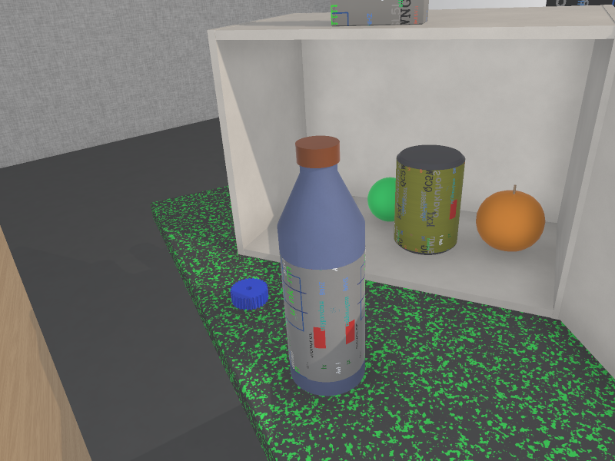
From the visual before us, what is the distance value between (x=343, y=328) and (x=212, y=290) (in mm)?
215

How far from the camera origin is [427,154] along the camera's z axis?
21.17 inches

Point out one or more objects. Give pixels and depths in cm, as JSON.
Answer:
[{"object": "gear", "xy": [249, 293], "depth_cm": 50.0}, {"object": "can", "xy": [428, 198], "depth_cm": 52.3}, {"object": "bottle", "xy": [323, 273], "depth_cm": 33.8}]

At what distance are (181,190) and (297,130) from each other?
193.1 centimetres

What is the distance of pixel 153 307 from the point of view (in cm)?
160.2

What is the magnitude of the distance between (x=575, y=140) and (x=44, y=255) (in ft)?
6.472

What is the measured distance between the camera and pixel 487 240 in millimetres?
546

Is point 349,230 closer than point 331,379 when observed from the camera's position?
Yes

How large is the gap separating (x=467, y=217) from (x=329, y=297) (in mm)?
354

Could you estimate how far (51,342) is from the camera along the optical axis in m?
1.472

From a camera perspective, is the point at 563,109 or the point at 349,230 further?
the point at 563,109

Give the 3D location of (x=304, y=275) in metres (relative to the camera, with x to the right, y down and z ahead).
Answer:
(-0.002, 0.032, 0.342)

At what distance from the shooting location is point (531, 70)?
0.548 m

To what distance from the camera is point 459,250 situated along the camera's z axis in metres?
0.564

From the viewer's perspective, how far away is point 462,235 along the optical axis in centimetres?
59.6

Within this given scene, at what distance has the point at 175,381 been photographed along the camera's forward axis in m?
1.299

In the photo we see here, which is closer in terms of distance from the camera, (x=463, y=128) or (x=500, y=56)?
(x=500, y=56)

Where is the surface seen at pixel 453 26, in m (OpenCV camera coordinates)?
(0.119, -0.166, 0.395)
